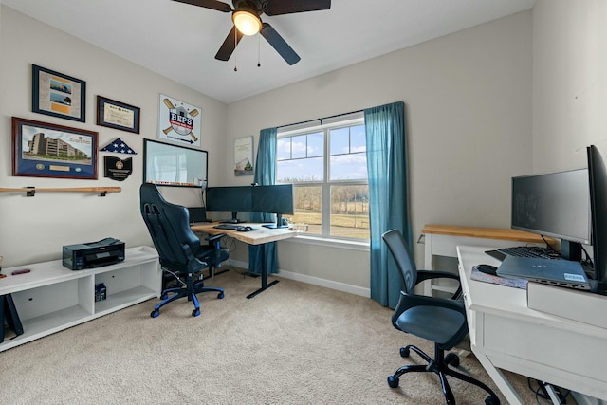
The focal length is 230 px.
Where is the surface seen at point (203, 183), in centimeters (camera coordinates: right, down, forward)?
(-155, -29, 357)

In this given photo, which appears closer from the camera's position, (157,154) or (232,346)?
(232,346)

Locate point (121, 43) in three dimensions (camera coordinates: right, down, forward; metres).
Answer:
(-1.90, -1.66, 2.41)

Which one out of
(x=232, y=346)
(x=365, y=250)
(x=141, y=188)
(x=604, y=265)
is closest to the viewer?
(x=604, y=265)

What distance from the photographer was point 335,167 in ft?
9.73

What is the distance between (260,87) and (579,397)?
13.2 ft

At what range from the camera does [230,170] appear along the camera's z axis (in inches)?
151

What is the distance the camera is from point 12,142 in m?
1.98

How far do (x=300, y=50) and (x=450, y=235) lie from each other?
2.35 m

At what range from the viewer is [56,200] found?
221cm

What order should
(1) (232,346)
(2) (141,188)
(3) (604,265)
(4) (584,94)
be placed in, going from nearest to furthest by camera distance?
(3) (604,265) → (4) (584,94) → (1) (232,346) → (2) (141,188)

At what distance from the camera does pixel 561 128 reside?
1521 mm

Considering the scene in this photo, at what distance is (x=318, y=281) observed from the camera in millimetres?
2979

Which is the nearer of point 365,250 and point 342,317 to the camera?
point 342,317

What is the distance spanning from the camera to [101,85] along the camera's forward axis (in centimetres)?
249

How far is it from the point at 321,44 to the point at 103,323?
3.35 meters

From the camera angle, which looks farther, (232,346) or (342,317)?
(342,317)

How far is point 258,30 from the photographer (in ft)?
5.89

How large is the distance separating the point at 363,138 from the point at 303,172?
0.90m

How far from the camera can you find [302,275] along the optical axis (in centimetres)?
311

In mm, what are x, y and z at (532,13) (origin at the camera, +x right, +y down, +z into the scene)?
(1893, -1560, 1908)

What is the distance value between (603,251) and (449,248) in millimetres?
1158

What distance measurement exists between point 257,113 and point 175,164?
4.58 ft
